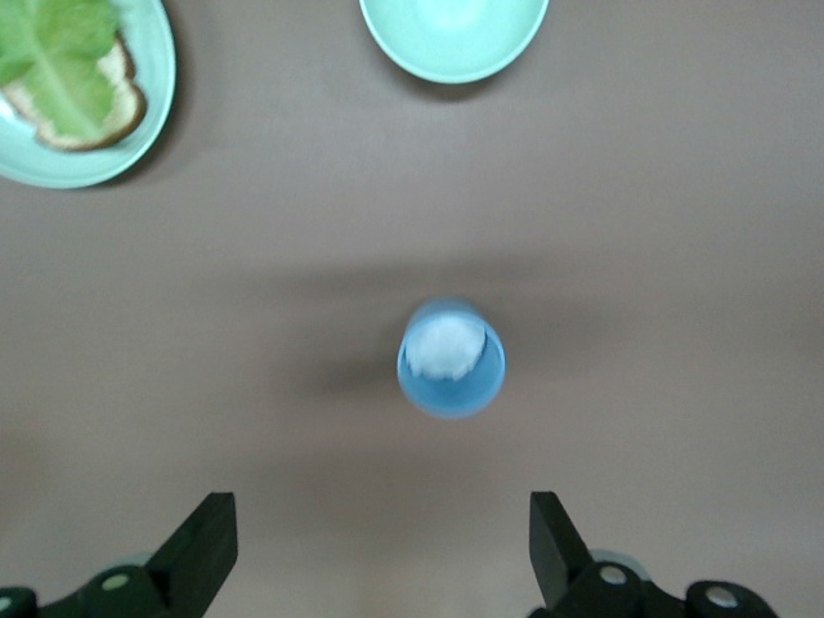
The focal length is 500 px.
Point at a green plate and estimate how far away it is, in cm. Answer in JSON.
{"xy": [148, 116], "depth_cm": 39.9}
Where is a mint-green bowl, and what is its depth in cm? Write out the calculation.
Location: (453, 32)
Endpoints: (376, 42), (531, 42)
Size in pixels = 531 - 376 = 155 px
Actual size ≈ 10.8 cm
Depth = focal length * actual size / size in pixels = 500 * 10.8 / 155 = 34.8 cm
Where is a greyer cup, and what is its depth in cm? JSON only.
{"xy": [451, 358], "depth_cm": 44.6}
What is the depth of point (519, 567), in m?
0.540
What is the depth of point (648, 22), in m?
0.398
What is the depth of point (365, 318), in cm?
45.8
